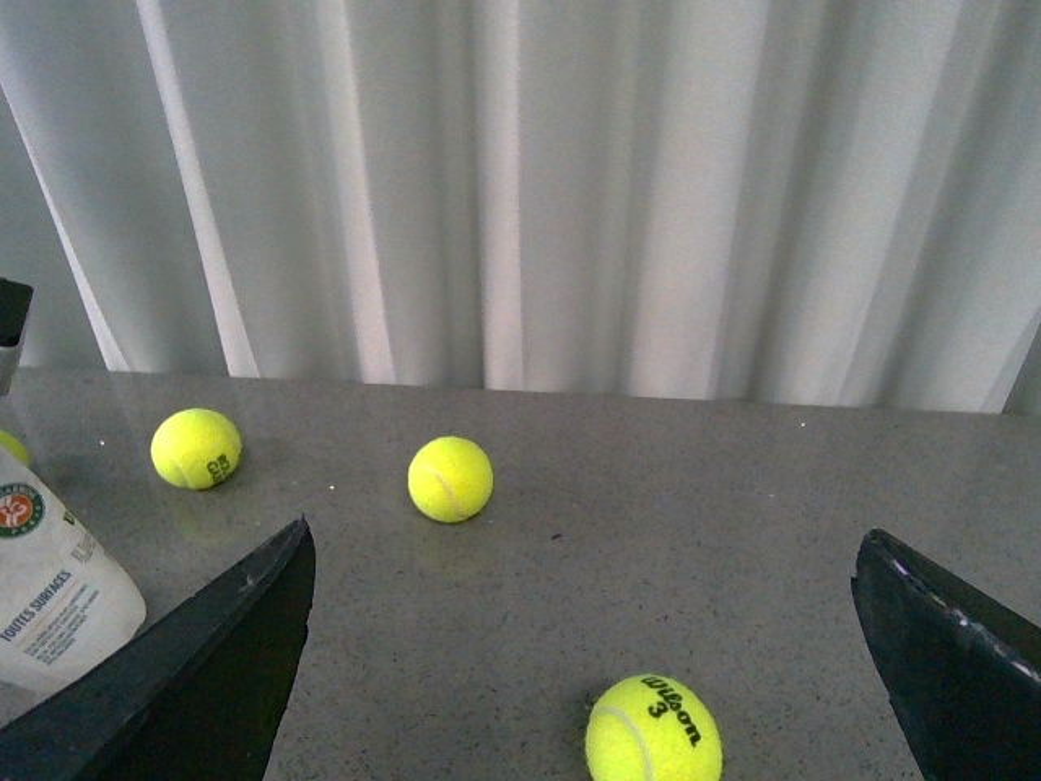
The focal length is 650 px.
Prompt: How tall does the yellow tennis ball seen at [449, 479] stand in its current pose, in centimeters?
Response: 6.4

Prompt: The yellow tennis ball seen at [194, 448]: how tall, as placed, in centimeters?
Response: 6.3

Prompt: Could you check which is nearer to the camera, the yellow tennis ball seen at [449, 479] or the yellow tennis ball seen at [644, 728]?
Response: yellow tennis ball seen at [644, 728]

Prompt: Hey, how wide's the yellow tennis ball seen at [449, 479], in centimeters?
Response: 6.6

